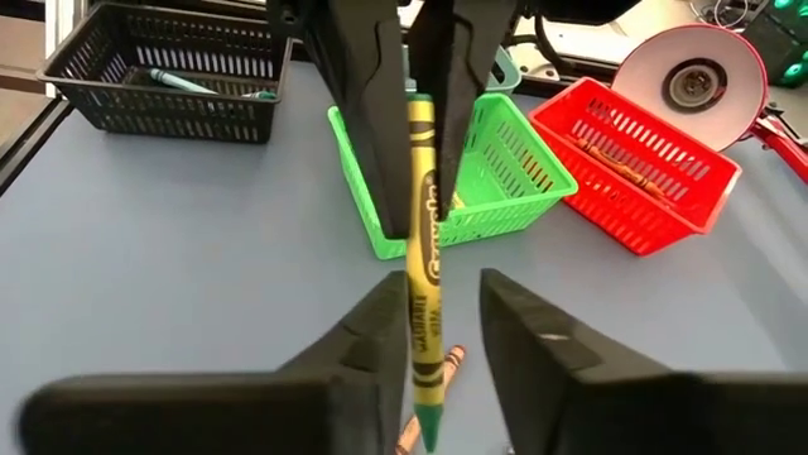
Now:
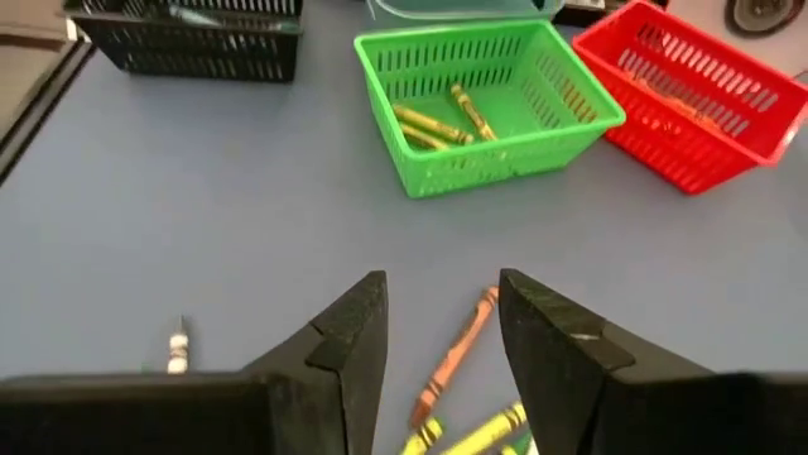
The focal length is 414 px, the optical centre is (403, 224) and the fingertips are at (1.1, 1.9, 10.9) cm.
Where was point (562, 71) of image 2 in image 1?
[521, 141]
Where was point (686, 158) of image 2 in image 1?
[633, 223]
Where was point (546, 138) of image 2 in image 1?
[506, 206]
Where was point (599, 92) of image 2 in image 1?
[553, 163]
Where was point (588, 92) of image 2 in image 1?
[545, 163]
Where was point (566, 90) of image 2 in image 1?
[525, 158]
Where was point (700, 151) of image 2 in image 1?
[644, 216]
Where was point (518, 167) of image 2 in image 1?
[481, 231]
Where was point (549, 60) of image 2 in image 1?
[510, 130]
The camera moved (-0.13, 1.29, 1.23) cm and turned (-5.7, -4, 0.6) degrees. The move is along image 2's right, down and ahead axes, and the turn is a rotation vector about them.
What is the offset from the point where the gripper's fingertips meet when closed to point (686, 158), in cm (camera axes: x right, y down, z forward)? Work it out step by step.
In image 1: (633, 223)
Lens distortion: small
Without the rotation = (633, 223) rotated by (5.7, 4, -0.6) degrees = (674, 178)
Parallax in y = 178 - 158 = 20 px
Pixels from centre = 178 - 224 = -46 px
Depth = (focal length * move down - pixels from centre * move ahead) / parallax = (414 * 1.29 - (-46) * 1.23) / 20 = (534.06 - (-56.58)) / 20 = 590.64 / 20 = 29.5 cm
Right of the camera: about 20.4 cm
Down from the camera: about -4.8 cm
From the fingertips = (right, down, depth) - fingertips = (20.4, -4.8, 29.5) - (1.1, 1.9, 10.9) = (19.3, -6.7, 18.6) cm
Would the fingertips close on that exact spot? no
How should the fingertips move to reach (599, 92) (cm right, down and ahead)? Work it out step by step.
In image 1: (553, 163)
Lens distortion: small
Without the rotation = (553, 163) rotated by (5.7, 4, -0.6) degrees = (589, 116)
Parallax in y = 116 - 92 = 24 px
Pixels from centre = 116 - 224 = -108 px
Depth = (focal length * move down - pixels from centre * move ahead) / parallax = (414 * 1.29 - (-108) * 1.23) / 24 = (534.06 - (-132.84)) / 24 = 666.9 / 24 = 27.8 cm
Right of the camera = (x - centre x) * depth / focal length = (599 - 403) * 27.8 / 414 = 13.2 cm
Down from the camera = (y - centre y) * depth / focal length = (92 - 224) * 27.8 / 414 = -8.9 cm
From the fingertips = (right, down, depth) - fingertips = (13.2, -8.9, 27.8) - (1.1, 1.9, 10.9) = (12.1, -10.8, 16.9) cm
Would the fingertips close on that exact spot? no
